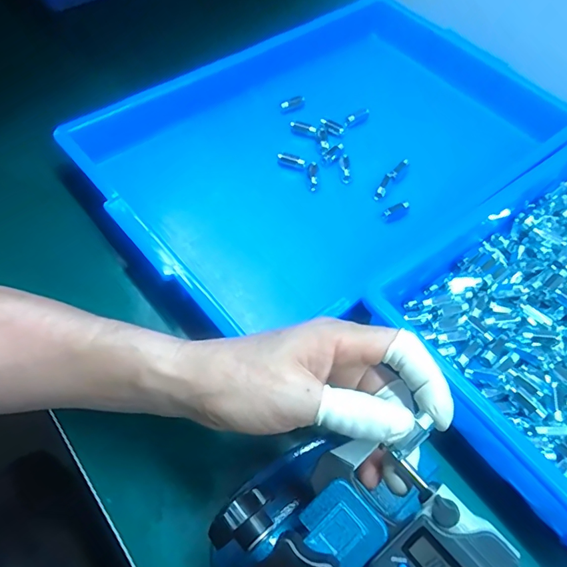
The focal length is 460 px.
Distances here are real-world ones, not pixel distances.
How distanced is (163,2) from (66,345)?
590 millimetres

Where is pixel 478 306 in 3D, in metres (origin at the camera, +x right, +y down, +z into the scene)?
(0.157, 0.019, 0.374)

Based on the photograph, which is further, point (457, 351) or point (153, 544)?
point (457, 351)

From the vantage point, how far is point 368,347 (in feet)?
0.812

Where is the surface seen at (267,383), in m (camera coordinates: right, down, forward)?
(-0.008, 0.050, 0.230)

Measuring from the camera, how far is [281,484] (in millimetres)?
294

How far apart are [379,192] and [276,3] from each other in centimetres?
49.2

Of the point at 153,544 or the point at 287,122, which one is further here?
the point at 287,122

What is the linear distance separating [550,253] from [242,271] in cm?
25.5

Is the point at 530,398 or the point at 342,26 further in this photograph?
the point at 342,26

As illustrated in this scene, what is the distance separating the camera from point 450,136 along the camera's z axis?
0.477 metres

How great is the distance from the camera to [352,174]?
44.5cm

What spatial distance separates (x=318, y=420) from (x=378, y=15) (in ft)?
1.670

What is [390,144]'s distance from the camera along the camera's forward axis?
1.536 feet

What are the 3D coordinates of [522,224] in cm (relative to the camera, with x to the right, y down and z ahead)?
(20.5, -5.1, 39.9)

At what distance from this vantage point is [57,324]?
0.278 meters

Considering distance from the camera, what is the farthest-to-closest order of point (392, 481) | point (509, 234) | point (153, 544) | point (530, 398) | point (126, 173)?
point (126, 173), point (509, 234), point (530, 398), point (153, 544), point (392, 481)

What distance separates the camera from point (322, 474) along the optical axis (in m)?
0.237

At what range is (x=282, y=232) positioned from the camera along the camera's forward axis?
0.418 meters

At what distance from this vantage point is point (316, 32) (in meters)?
0.517

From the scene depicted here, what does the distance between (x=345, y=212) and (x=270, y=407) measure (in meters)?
0.245

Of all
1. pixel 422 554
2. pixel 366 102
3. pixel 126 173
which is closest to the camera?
pixel 422 554

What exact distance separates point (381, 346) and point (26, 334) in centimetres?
20.7
